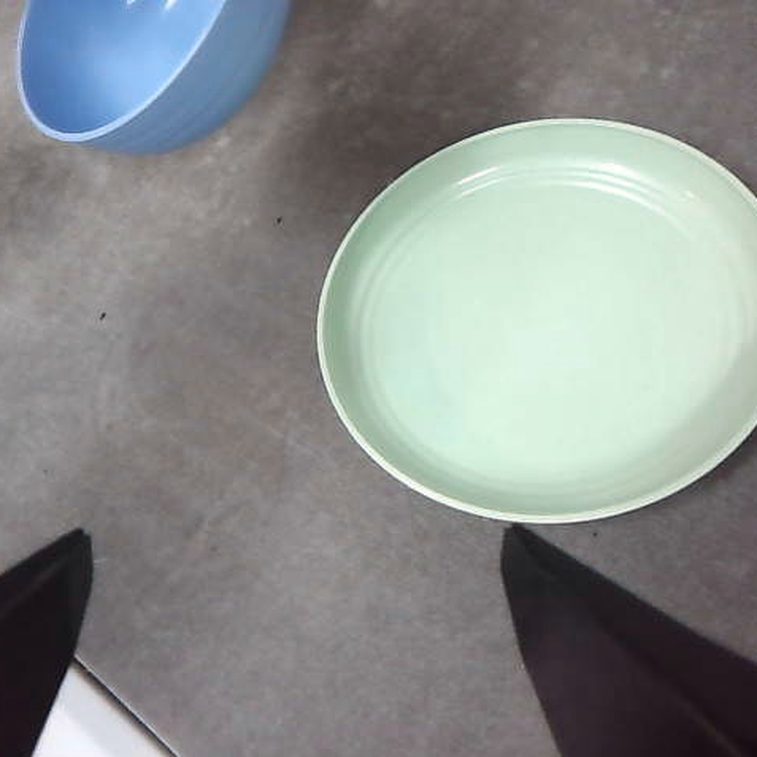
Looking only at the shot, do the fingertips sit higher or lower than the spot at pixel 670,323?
lower

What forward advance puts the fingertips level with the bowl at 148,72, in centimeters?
35.6 centimeters

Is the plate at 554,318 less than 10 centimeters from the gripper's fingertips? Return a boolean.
false

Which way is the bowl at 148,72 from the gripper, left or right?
left

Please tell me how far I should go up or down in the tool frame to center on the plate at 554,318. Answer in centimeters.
2.3 centimeters down

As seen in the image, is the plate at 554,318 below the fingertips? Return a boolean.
false

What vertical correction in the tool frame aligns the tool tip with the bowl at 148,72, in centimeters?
8.7 centimeters up

